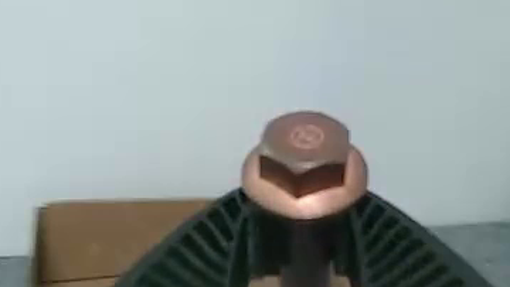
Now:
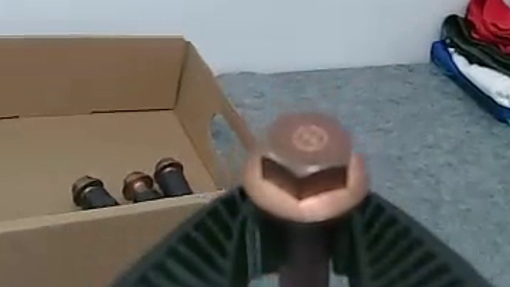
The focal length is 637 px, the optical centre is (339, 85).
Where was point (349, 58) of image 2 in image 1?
[443, 216]
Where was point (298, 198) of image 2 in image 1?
moved
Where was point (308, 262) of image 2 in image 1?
on the gripper
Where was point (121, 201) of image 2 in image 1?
out of view
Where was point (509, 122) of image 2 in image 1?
out of view
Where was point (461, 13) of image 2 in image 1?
out of view
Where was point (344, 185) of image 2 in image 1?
on the gripper
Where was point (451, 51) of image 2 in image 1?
out of view
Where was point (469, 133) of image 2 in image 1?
out of view
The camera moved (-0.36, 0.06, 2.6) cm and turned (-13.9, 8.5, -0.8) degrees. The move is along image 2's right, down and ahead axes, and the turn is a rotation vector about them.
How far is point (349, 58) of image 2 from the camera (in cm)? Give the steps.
Same point in image 1: (443, 216)
Lens distortion: small
Corrected for the turn = (443, 216) rotated by (13.9, -8.5, 0.8) degrees = (345, 59)
Shift in x = 345 - 349 = -4 px, too small to triangulate
Depth by eye ~ 70.5 cm
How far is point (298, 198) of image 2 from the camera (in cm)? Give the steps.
Same point in image 1: it moved, so can't triangulate
Depth by eye ~ 10.8 cm
